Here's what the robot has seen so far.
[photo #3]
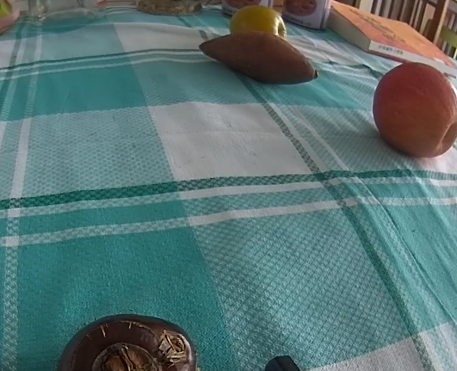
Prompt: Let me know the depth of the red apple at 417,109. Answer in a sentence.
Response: The red apple at 417,109 lies at roughly 215 millimetres from the camera.

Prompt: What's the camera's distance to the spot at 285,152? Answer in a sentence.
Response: Seen from the camera, the spot at 285,152 lies at a depth of 210 millimetres.

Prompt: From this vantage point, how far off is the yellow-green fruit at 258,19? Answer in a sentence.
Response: From the lens, the yellow-green fruit at 258,19 is about 300 millimetres away.

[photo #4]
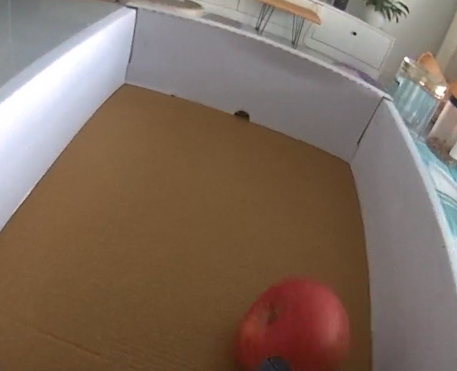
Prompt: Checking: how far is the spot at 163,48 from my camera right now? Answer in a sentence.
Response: The camera is separated from the spot at 163,48 by 383 millimetres.

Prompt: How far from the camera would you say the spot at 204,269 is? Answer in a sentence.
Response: The spot at 204,269 lies at roughly 243 millimetres from the camera.

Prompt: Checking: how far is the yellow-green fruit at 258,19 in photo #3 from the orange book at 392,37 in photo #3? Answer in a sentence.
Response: Measured in 3D, the distance from the yellow-green fruit at 258,19 in photo #3 to the orange book at 392,37 in photo #3 is 276 millimetres.

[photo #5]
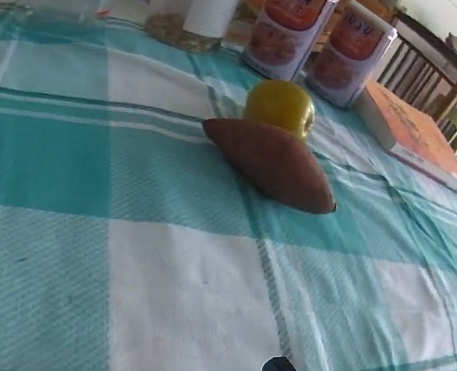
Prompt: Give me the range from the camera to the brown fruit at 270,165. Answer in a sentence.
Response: The camera sees the brown fruit at 270,165 at a depth of 213 millimetres.

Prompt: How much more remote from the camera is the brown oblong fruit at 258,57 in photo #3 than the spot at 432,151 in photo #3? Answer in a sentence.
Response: With the spot at 432,151 in photo #3 set to zero depth, the brown oblong fruit at 258,57 in photo #3 sits at 41 millimetres.

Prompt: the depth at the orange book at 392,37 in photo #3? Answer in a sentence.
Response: The depth at the orange book at 392,37 in photo #3 is 462 millimetres.

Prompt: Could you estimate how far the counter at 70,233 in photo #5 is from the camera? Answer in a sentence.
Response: The z-distance from the camera to the counter at 70,233 in photo #5 is 145 millimetres.

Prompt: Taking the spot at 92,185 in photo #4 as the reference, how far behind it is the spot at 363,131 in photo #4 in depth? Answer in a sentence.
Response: The extra depth of the spot at 363,131 in photo #4 over the spot at 92,185 in photo #4 is 140 millimetres.

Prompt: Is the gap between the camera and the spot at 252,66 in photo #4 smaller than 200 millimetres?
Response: Nope

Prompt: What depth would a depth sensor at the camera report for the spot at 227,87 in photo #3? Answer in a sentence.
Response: From where the picture was taken, the spot at 227,87 in photo #3 is about 262 millimetres away.

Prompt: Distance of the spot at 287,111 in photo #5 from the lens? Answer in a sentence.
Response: In camera coordinates, the spot at 287,111 in photo #5 has a depth of 245 millimetres.

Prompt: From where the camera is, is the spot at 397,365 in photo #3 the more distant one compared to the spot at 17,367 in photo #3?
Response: Yep

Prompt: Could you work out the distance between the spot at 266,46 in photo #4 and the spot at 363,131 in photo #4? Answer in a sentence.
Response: The real-world distance between the spot at 266,46 in photo #4 and the spot at 363,131 in photo #4 is approximately 142 millimetres.

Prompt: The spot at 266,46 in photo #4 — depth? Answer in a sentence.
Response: In camera coordinates, the spot at 266,46 in photo #4 has a depth of 372 millimetres.

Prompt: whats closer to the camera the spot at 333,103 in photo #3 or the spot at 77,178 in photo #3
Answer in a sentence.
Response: Of the spot at 333,103 in photo #3 and the spot at 77,178 in photo #3, nearest the camera position is the spot at 77,178 in photo #3.

